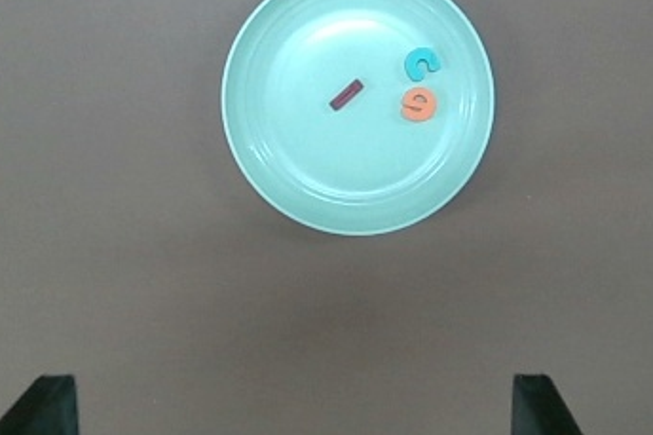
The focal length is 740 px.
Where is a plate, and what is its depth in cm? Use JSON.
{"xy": [331, 151], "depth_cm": 55.4}
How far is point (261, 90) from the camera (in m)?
0.545
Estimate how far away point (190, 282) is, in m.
0.573
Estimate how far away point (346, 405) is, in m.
0.584
